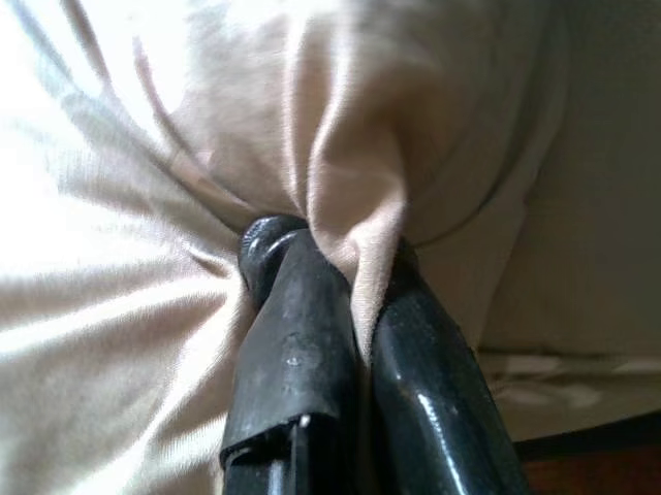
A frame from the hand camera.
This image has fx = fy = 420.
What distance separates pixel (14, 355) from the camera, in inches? Close to 3.2 in.
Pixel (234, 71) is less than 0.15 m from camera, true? Yes.
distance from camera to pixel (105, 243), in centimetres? Maybe 9.4 cm.
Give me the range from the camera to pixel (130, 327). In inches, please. Estimated at 3.4 in.
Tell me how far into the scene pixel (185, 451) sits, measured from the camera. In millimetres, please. I'd say 77 mm.
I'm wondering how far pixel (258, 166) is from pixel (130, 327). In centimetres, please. Just about 4.3 cm.
